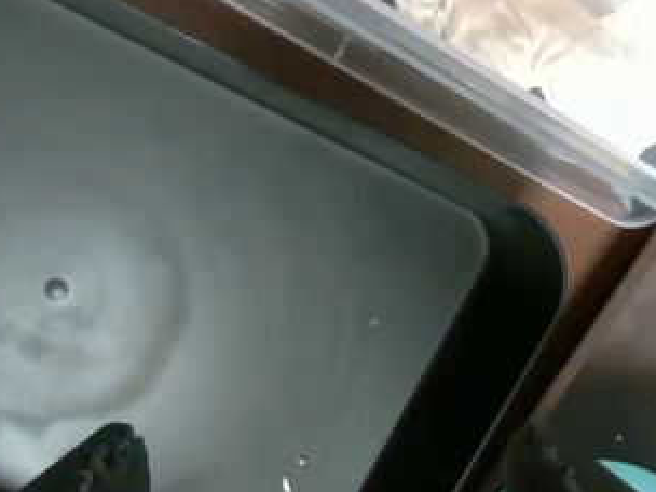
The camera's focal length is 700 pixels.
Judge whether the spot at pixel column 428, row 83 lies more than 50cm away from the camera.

no

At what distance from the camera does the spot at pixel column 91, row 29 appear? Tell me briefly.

Roughly 21.3cm from the viewpoint.

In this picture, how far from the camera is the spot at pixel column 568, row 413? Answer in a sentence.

The spot at pixel column 568, row 413 sits about 25.5cm away.

